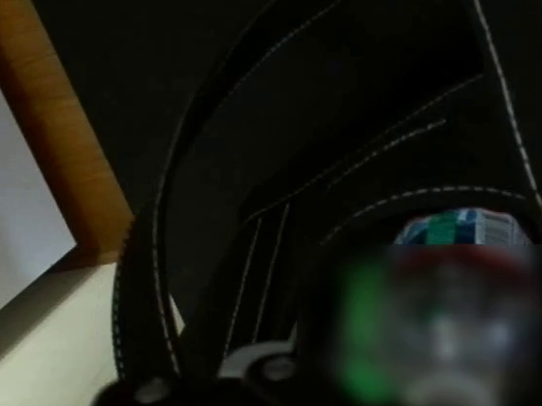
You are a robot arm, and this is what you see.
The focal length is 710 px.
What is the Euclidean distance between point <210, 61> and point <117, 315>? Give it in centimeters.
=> 22.9 centimeters
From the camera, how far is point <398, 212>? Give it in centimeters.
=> 29.2 centimeters
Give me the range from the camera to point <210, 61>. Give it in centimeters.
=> 53.1 centimeters
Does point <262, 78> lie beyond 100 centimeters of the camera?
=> no
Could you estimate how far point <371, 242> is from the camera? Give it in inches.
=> 11.6 inches
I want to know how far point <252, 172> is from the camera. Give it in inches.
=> 22.1 inches
